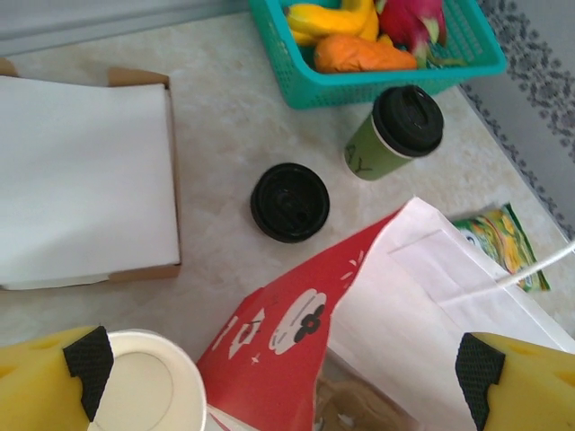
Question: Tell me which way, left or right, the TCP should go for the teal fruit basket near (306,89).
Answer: right

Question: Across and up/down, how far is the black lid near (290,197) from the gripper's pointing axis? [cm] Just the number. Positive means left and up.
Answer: [-0.7, -8.7]

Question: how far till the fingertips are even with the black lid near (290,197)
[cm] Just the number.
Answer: 31.1

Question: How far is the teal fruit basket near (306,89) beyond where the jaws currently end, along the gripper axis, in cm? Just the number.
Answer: 37.4

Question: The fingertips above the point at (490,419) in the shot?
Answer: yes

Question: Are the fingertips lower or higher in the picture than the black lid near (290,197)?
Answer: lower

